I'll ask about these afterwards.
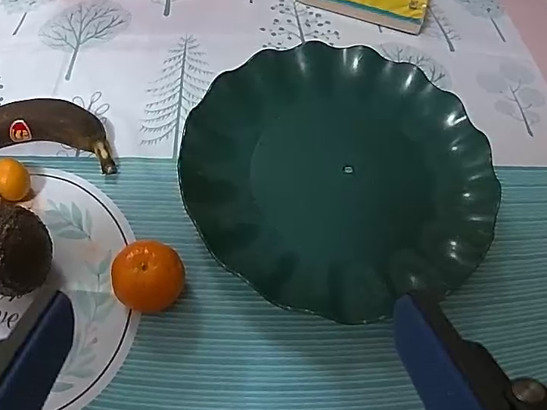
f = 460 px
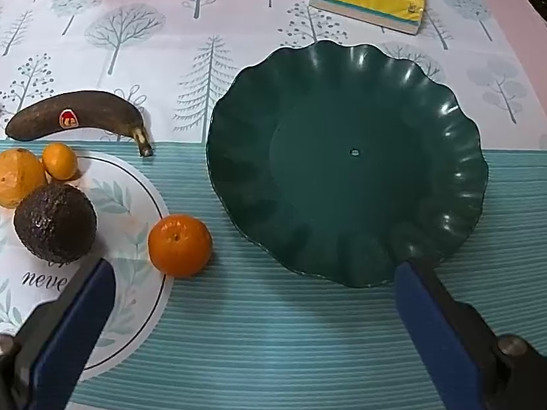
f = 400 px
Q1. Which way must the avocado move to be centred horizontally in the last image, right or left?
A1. right

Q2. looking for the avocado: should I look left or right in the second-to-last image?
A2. left

